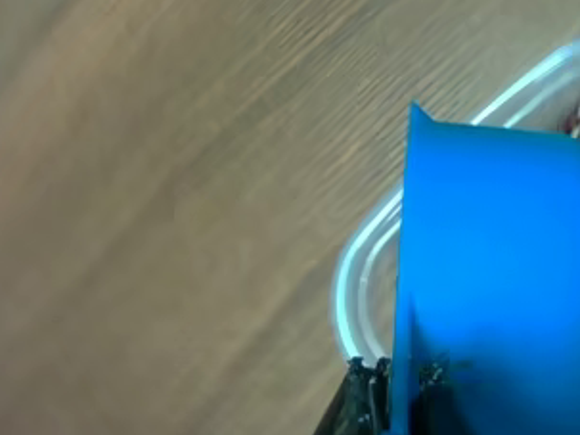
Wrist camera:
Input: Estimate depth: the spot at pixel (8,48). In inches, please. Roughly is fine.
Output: 17
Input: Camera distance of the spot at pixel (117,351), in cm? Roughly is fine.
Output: 38
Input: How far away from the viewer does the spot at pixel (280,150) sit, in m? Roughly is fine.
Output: 0.33
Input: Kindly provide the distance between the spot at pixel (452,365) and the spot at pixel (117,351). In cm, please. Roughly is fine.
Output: 31
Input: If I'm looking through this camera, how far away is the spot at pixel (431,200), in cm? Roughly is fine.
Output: 11
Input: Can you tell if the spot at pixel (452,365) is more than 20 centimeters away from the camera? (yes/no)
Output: No.
